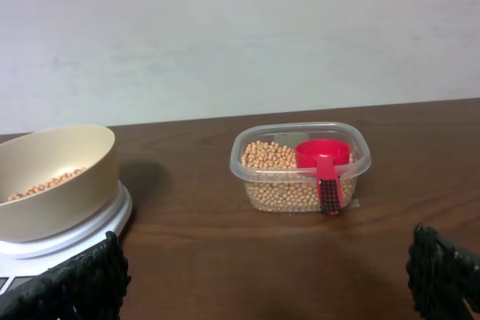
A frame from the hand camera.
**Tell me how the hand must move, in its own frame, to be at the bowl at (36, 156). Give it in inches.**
left 11.6, down 3.2, forward 10.4

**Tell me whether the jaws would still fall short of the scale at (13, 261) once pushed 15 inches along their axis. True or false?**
false

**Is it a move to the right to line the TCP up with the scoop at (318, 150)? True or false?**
true

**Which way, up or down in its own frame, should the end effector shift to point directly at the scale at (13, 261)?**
down

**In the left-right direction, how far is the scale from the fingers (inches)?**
left 10.2

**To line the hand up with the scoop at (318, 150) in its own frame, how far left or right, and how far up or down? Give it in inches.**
right 2.7, down 2.6

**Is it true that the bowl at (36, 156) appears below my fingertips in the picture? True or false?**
false

